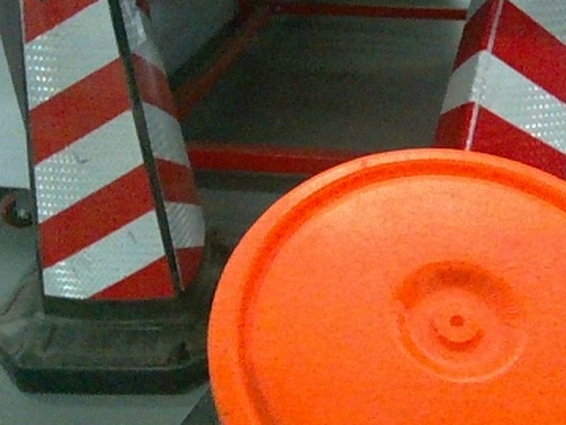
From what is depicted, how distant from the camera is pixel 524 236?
0.210 ft

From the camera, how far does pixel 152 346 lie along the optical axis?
87.0 centimetres

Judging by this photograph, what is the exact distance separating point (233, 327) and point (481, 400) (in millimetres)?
26

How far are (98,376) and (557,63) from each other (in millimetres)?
703

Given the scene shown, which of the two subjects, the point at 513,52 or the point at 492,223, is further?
the point at 513,52

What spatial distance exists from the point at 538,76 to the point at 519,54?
0.038m

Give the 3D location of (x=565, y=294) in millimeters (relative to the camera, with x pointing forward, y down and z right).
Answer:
(62, 8, 29)

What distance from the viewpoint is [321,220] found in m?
0.068

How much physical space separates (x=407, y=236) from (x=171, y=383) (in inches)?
33.04

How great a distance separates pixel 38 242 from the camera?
0.872m

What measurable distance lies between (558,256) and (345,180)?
24 mm

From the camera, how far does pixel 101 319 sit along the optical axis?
0.902m

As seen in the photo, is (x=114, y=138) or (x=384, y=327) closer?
(x=384, y=327)

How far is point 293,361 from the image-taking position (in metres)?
0.062

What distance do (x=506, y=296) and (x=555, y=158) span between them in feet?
2.626

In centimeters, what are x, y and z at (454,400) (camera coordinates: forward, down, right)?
(6.0, 1.8, 1.7)

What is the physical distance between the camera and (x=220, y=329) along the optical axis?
6.4 cm

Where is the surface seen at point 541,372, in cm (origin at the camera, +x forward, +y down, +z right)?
(6.0, 1.6, 2.6)

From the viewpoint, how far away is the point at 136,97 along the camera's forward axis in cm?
78.6

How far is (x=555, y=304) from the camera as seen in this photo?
6.2cm

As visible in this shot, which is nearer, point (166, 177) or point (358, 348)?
point (358, 348)
